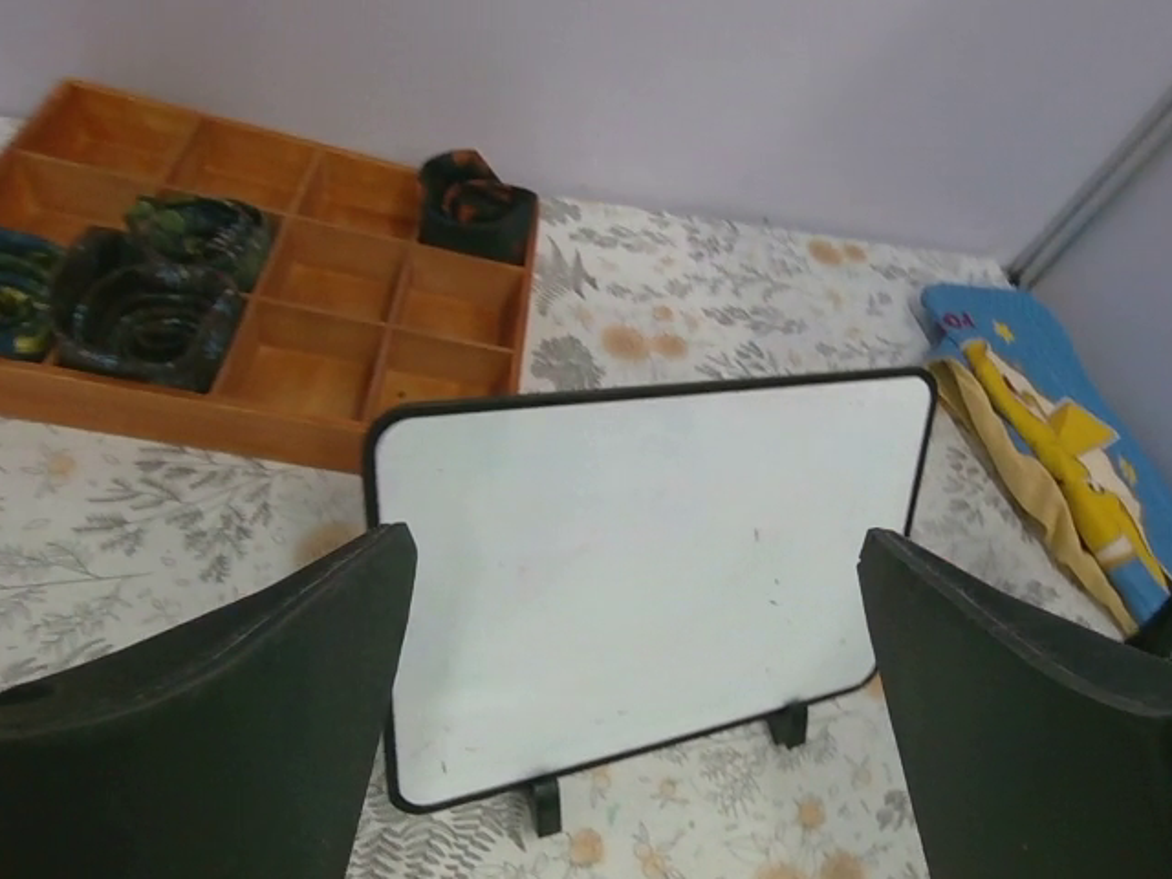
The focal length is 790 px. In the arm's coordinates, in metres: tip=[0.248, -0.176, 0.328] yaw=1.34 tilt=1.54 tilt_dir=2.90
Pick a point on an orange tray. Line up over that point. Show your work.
Orange tray: at (238, 412)
Spot straight below the gripper: (446, 863)
Offset right in the picture: about -0.157 m
Offset up in the picture: about 0.214 m
Picture right, in the arm's axes = (cos(yaw), sin(yaw)) = (cos(1.34), sin(1.34)) = (0.229, 0.973)
Picture up, in the arm's axes = (-sin(yaw), cos(yaw)) = (-0.973, 0.229)
Move = offset right * picture right + offset up * picture up = -0.157 * (0.229, 0.973) + 0.214 * (-0.973, 0.229) = (-0.244, -0.104) m
Target = tip + move = (0.248, -0.176) + (-0.244, -0.104) = (0.004, -0.280) m
Distance to move = sqrt((-0.244)^2 + (-0.104)^2) = 0.265 m
Already lined up (within 0.02 m)? 0.265 >= 0.02, so no
